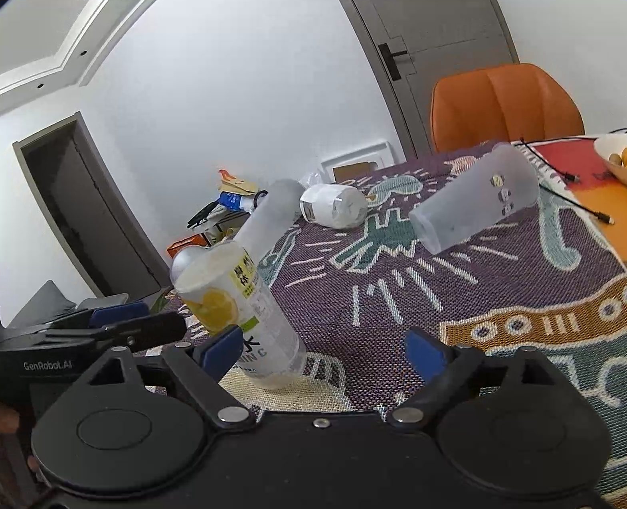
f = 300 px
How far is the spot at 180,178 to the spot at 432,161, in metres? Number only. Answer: 2.195
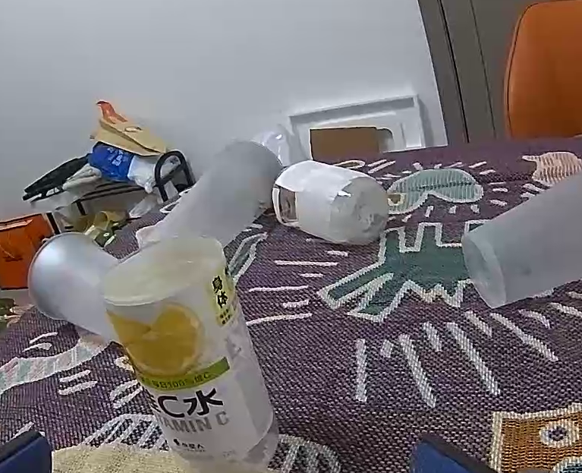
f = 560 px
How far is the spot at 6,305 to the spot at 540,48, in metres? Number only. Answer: 2.530
